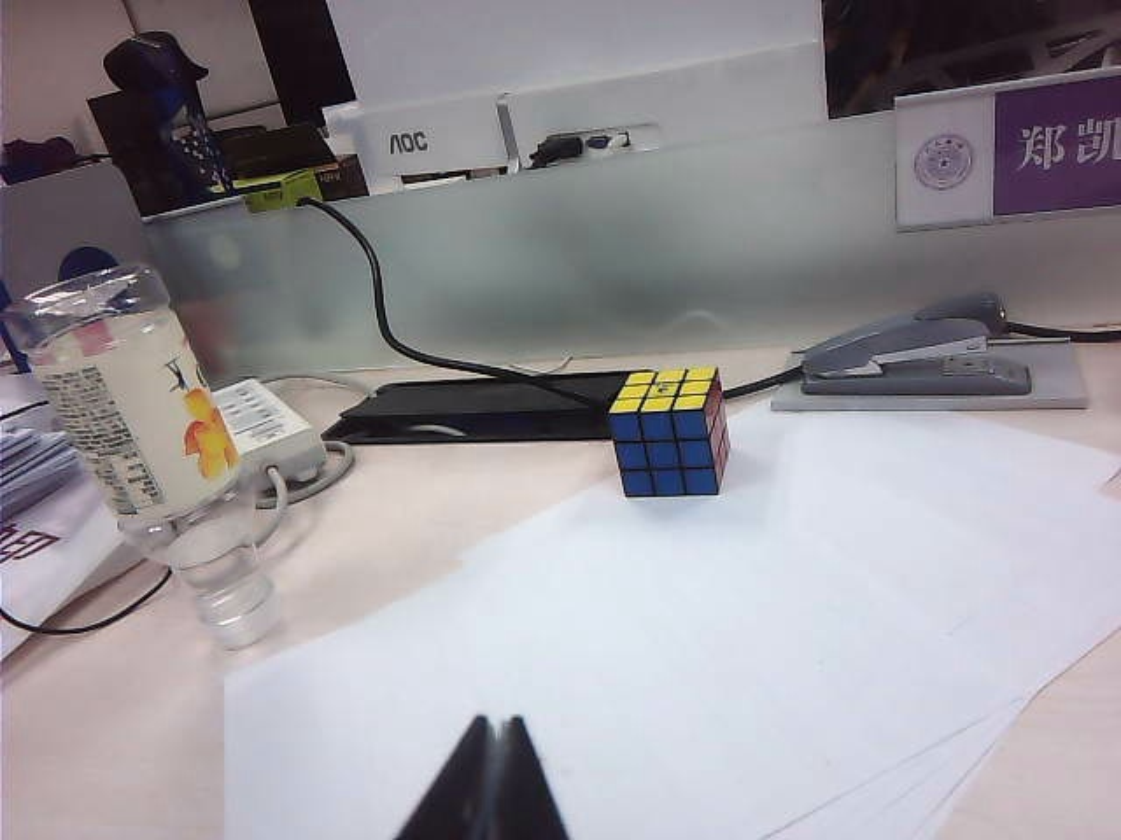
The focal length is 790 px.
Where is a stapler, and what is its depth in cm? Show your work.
Pixel: (932, 350)
Endpoints: (916, 312), (916, 394)
Apparent span = 394 - 312 = 82 px
True span ≈ 5.2 cm
Depth = focal length * true span / apparent span = 790 * 5.2 / 82 = 50.1 cm
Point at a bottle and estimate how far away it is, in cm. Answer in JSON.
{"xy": [98, 333], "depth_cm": 34.5}
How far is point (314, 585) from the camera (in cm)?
46.8
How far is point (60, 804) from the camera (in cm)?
35.4
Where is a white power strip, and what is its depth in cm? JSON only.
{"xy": [270, 433], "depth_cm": 57.5}
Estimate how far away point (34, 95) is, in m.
3.611
